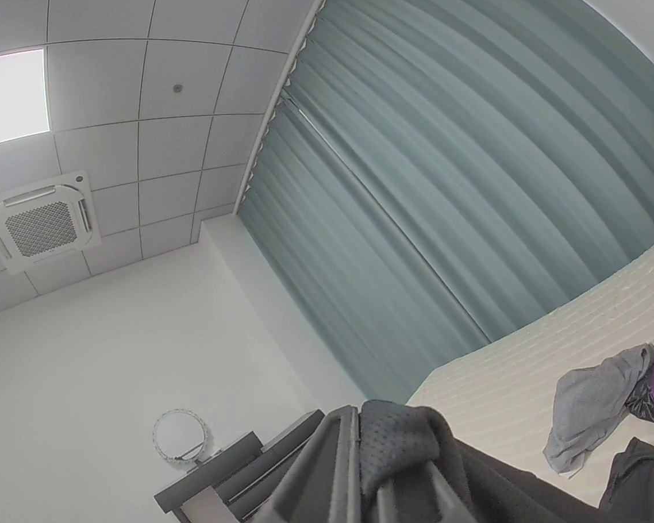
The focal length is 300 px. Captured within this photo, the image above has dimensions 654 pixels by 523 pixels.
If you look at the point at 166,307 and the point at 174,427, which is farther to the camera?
the point at 166,307

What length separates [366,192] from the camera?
2091 millimetres

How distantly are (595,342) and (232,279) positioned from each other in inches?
120.52

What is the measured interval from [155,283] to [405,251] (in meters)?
2.690

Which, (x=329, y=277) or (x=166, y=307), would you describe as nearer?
(x=329, y=277)

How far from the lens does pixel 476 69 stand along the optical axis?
1290 mm

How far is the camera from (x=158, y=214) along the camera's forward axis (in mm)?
2740

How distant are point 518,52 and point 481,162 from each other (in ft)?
2.037

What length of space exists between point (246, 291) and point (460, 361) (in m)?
2.234

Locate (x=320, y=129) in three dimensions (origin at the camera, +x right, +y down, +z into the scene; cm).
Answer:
(-6.3, -103.2, 221.1)

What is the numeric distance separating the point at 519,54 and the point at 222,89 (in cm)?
203.0

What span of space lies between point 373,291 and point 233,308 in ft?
5.729

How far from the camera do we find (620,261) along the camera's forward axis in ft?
3.461

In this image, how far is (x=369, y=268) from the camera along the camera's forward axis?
2.304 m

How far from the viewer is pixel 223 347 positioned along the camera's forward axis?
3.019 m

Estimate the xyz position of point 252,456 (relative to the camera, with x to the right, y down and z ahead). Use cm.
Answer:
(-66.3, 165.6, 226.2)

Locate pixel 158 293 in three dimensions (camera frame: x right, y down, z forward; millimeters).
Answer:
(-1839, 354, 3034)

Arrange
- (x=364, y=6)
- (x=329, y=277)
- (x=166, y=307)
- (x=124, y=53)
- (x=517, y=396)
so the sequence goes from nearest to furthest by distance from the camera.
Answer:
(x=517, y=396)
(x=124, y=53)
(x=364, y=6)
(x=329, y=277)
(x=166, y=307)

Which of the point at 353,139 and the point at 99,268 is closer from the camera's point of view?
the point at 353,139

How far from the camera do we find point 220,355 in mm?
2964

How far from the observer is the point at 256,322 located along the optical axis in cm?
303.3

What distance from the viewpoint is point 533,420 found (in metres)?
0.626

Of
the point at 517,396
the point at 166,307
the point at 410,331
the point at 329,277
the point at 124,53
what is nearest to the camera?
the point at 517,396
